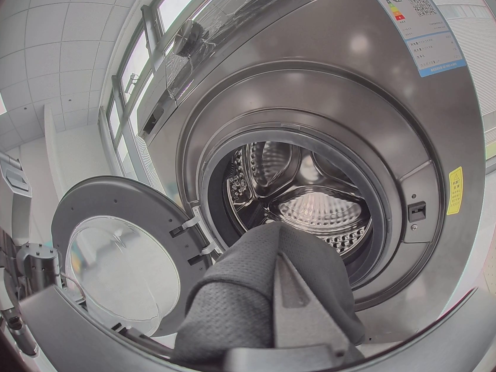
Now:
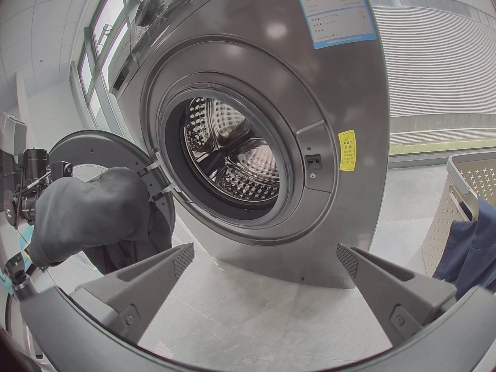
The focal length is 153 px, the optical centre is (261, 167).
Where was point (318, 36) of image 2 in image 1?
[421, 63]
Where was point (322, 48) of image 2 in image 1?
[427, 76]
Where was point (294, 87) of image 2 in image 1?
[400, 123]
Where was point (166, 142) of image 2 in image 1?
[208, 194]
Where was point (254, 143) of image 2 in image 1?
[299, 190]
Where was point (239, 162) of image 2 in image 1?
[280, 213]
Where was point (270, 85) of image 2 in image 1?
[369, 122]
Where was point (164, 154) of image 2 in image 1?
[205, 209]
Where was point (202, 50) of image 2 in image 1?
[268, 81]
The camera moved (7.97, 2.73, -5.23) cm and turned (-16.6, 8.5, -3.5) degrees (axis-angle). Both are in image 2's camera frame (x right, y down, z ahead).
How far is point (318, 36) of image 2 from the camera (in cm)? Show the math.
Match in image 1: (421, 63)
Lens distortion: too large to triangulate
Depth by eye ≈ 12.3 cm
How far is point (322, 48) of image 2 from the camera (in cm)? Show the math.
Match in image 1: (427, 76)
Lens distortion: too large to triangulate
Depth by eye ≈ 12.9 cm
